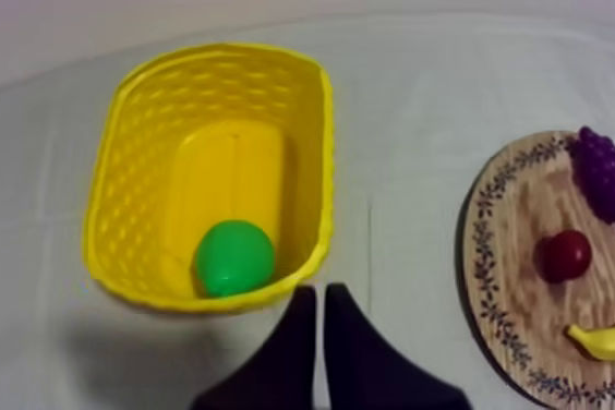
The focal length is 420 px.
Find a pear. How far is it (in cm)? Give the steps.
Pixel: (233, 258)
Opposite edges: (194, 258), (274, 258)
Size in the image = 274 − 194 = 80 px
Actual size ≈ 7.0 cm
Distance = focal length × actual size / size in the image = 420 × 7.0 / 80 = 36.8 cm
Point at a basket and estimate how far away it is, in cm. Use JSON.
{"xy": [320, 164], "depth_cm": 32.0}
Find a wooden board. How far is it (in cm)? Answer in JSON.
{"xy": [525, 224], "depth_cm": 41.2}
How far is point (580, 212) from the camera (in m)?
0.419
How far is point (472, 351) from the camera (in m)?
0.366
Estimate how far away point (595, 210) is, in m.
0.419
